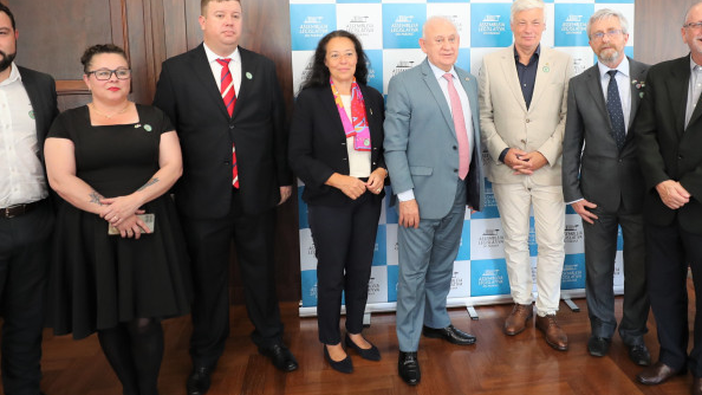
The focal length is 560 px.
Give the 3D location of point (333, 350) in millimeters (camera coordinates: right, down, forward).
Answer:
(-83, 791, 2922)

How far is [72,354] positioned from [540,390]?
255cm

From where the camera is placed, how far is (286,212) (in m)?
3.92

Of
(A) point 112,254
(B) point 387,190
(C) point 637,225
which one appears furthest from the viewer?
(B) point 387,190

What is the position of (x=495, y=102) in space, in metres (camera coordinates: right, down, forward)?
(0.82, -0.54, 3.12)

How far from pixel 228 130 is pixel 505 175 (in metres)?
1.52

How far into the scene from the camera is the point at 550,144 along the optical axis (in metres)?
2.98

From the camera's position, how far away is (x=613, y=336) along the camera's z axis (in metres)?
3.11

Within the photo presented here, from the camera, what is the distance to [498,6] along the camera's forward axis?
3.50 metres

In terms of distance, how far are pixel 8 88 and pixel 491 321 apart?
275 cm

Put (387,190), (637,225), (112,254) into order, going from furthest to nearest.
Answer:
(387,190) > (637,225) > (112,254)

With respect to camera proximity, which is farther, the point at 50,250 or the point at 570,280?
the point at 570,280

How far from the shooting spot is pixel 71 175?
2.24 metres

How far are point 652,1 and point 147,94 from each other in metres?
3.59

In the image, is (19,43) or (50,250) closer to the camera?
(50,250)

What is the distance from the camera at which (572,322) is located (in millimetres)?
3369

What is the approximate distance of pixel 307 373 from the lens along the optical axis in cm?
291

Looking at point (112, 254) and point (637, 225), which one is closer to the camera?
point (112, 254)

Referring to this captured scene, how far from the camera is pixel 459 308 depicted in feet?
12.1

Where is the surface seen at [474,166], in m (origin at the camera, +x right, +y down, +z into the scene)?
(0.65, -0.16, 2.90)

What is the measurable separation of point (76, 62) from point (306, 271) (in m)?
2.04

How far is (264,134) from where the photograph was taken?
284 cm

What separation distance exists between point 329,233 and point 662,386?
1756 mm
